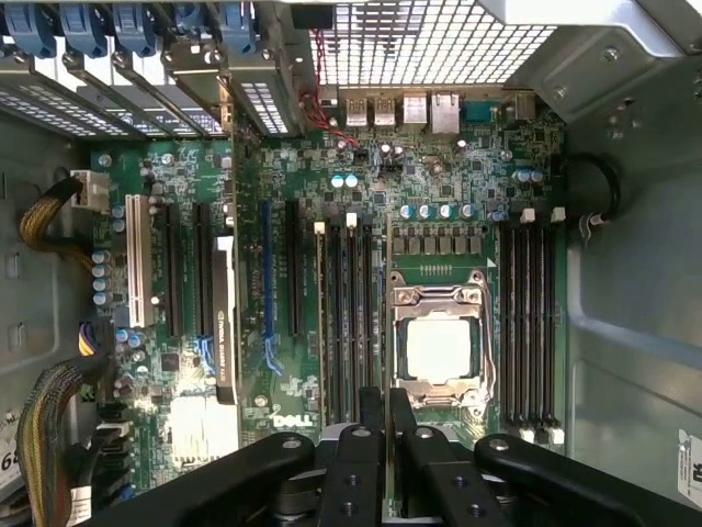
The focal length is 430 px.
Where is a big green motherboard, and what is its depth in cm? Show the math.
Location: (327, 244)
Opposite edges: (114, 318), (564, 287)
Size in pixels = sqrt((564 - 114)^2 + (318 - 287)^2) = 451 px
Actual size ≈ 30.6 cm
Distance from the camera = focal length * actual size / size in pixels = 430 * 30.6 / 451 = 29.2 cm
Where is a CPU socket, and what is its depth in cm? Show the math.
Location: (442, 335)
Opposite edges: (439, 285), (446, 405)
Size in pixels = sqrt((446 - 439)^2 + (405 - 285)^2) = 120 px
Actual size ≈ 8.2 cm
Distance from the camera = focal length * actual size / size in pixels = 430 * 8.2 / 120 = 29.4 cm
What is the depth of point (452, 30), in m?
0.19
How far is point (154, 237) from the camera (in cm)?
28.8
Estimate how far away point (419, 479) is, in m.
0.09
